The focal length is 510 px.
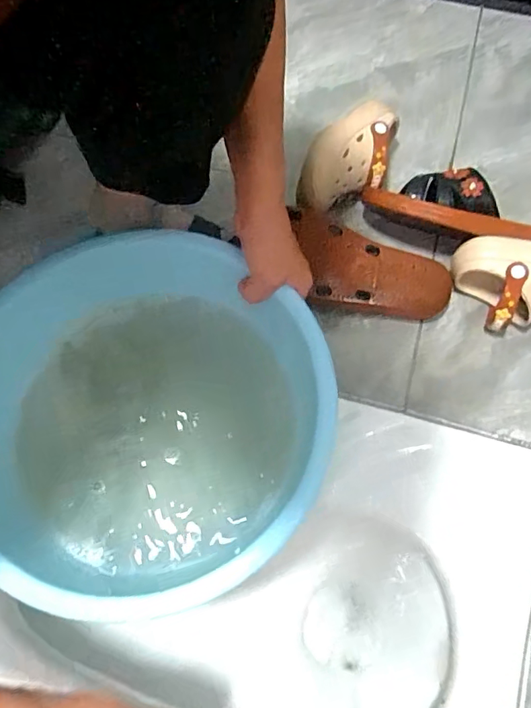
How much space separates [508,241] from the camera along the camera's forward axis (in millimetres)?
517

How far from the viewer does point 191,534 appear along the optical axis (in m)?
0.46

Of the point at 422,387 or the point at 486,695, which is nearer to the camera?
the point at 486,695

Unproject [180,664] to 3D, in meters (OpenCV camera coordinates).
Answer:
(-0.090, 0.331, 0.534)

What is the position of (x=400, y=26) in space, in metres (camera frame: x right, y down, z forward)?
(0.204, -0.491, 0.774)

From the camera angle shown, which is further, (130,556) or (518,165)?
(518,165)

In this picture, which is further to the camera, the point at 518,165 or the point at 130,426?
the point at 518,165

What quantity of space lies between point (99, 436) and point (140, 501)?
7.5cm

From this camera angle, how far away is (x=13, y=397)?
1.578 ft

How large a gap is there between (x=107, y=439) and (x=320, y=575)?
30.6 cm

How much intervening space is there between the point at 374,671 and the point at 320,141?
60.1cm

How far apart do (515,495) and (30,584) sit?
1.447 ft

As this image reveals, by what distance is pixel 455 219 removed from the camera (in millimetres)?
544

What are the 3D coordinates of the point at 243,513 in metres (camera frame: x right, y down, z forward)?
(-0.020, 0.147, 0.463)

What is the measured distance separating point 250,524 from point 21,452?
0.22m

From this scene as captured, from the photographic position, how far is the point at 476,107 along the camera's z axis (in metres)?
0.71

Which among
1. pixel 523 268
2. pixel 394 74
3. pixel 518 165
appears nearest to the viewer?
pixel 523 268

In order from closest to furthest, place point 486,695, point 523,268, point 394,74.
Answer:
point 486,695 < point 523,268 < point 394,74

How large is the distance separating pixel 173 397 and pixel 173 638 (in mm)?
272

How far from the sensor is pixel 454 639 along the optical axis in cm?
44.6

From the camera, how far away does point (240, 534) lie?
1.496 feet

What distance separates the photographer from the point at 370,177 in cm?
59.7

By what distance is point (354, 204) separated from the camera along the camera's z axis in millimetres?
622
